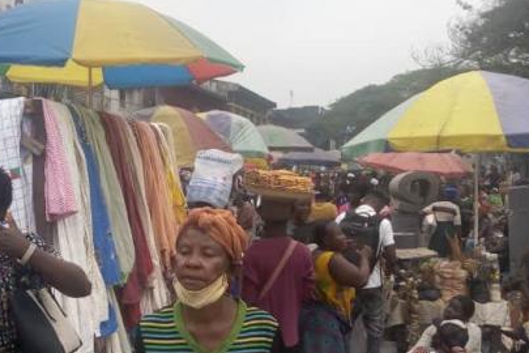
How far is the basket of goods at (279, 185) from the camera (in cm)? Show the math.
Opposite edges: (245, 180), (314, 188)
Real span: about 36.6 cm
Apparent span = sqrt((314 - 245)^2 + (188 - 180)^2) = 69 px
Focal length: about 790 px
Depth = focal length * real span / apparent span = 790 * 36.6 / 69 = 419.0 cm
